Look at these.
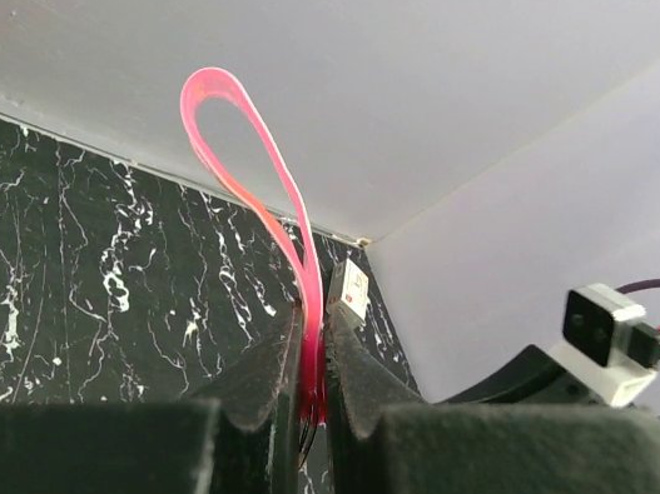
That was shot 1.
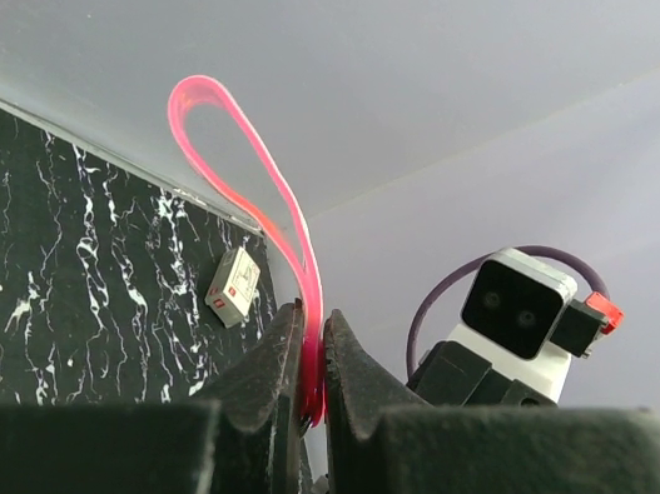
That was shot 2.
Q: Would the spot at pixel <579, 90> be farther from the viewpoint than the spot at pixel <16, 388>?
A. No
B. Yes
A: B
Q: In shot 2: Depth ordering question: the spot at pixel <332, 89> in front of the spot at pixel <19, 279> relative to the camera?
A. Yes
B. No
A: B
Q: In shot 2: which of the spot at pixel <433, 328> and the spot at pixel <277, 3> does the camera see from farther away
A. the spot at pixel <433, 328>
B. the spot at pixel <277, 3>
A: A
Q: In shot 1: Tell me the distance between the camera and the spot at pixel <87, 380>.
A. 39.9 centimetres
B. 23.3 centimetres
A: A
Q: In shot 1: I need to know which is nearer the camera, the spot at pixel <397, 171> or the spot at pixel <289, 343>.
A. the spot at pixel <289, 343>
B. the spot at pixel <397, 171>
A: A
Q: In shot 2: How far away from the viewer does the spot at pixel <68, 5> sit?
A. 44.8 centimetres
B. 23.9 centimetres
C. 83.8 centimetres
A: A
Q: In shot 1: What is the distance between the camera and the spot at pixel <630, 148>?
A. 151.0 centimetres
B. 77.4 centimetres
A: B
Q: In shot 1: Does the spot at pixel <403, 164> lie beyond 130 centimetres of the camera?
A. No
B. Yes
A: A
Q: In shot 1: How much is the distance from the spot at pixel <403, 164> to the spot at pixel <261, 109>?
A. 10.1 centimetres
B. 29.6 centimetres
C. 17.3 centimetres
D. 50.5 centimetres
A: B
